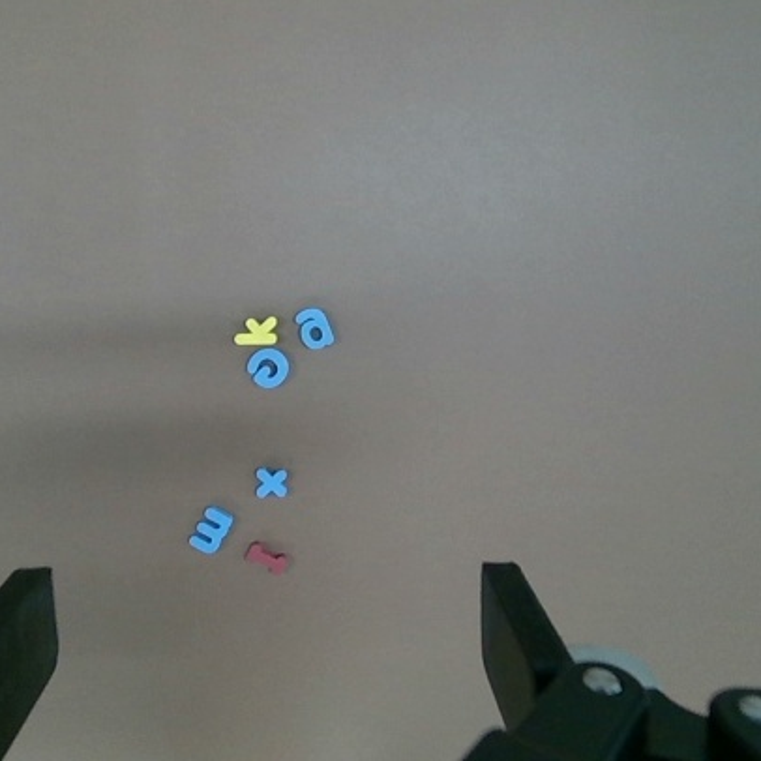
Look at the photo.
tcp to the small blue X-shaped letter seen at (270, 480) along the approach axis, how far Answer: 0.415 meters
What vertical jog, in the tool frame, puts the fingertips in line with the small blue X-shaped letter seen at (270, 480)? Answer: down by 0.125 meters
